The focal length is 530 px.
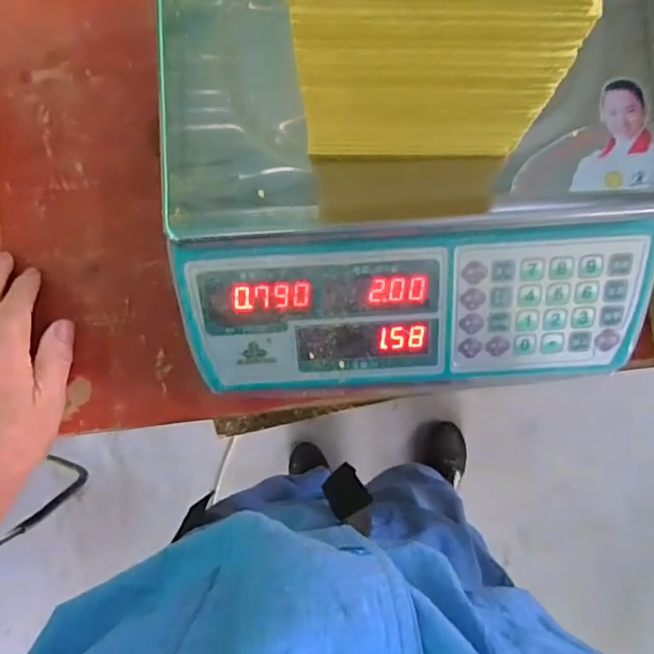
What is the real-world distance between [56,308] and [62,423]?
8.7 cm

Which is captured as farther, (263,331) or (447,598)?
(263,331)

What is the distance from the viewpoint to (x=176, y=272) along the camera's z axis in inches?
13.11

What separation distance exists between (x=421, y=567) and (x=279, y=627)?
4.49 inches

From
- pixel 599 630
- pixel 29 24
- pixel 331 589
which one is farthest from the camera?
pixel 599 630

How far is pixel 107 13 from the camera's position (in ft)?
1.462

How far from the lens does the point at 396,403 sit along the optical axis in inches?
46.98

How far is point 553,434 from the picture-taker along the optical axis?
1184 mm

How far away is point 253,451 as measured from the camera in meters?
1.265

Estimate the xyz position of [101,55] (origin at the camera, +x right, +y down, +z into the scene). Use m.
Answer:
(-0.181, -0.218, 0.442)

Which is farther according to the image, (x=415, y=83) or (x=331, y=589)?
(x=415, y=83)

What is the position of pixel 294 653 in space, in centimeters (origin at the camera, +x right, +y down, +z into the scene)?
(-1.1, 10.9, 17.3)

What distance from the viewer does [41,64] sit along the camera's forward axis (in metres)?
0.441

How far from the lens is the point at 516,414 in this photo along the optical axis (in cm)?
123.5

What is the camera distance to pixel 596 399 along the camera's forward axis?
1149 mm

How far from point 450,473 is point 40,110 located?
1.037m

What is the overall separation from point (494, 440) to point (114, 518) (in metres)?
0.920

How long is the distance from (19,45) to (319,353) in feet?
1.157

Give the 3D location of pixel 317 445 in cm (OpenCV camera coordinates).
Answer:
(-2.1, 28.6, 125.5)

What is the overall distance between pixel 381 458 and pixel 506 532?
1.180 feet

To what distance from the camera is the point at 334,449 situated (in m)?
1.254

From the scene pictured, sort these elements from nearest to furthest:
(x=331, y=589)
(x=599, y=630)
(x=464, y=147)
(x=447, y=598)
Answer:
(x=331, y=589)
(x=447, y=598)
(x=464, y=147)
(x=599, y=630)
